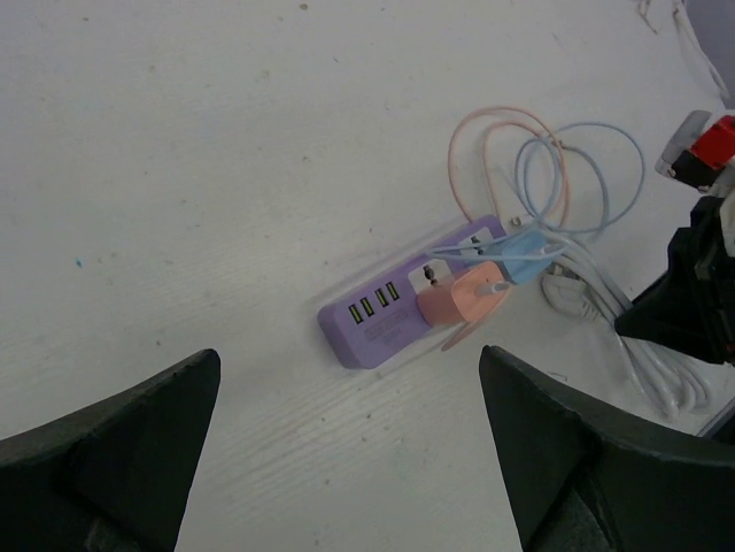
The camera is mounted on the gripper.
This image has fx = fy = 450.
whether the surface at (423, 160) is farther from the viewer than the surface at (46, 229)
yes
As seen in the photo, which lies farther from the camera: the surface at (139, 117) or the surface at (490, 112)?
the surface at (490, 112)
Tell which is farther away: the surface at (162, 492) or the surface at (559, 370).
the surface at (559, 370)
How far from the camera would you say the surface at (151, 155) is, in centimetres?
28 cm
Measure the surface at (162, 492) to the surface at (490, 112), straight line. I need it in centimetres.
39 cm
